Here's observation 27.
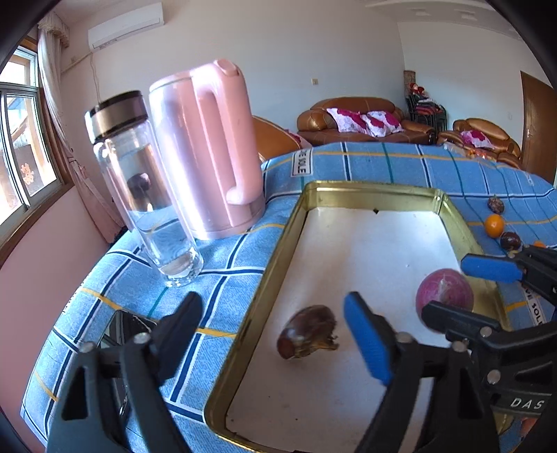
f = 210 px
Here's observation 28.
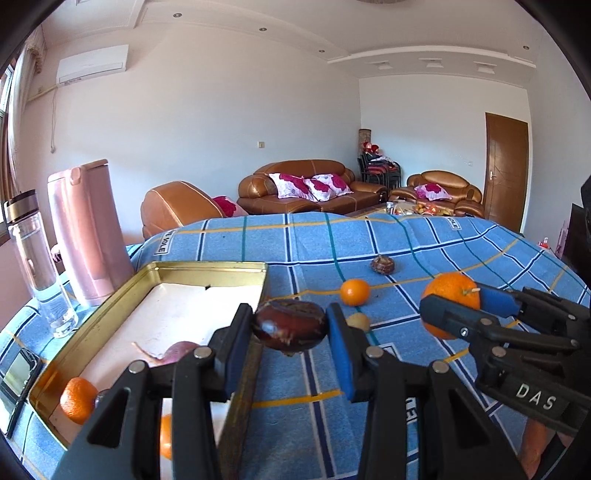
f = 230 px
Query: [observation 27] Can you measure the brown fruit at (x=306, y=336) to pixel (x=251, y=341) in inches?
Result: 2 in
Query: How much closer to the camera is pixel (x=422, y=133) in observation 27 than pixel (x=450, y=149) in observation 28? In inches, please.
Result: 25 in
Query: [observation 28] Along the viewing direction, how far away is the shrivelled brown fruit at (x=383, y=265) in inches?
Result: 13 in
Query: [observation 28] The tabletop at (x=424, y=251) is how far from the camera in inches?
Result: 15 in
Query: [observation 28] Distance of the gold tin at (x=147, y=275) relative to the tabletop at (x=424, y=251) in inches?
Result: 19 in
